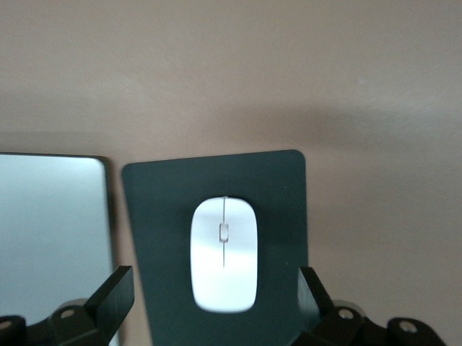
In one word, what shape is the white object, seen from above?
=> Oval
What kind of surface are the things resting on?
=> A plain, smooth beige or tan surface
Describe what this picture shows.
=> A white computer mouse sits on a dark mouse pad, with part of a flat silver object to the left and black gripper fingers at the bottom edge.
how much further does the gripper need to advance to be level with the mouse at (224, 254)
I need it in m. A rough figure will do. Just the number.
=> 0.08
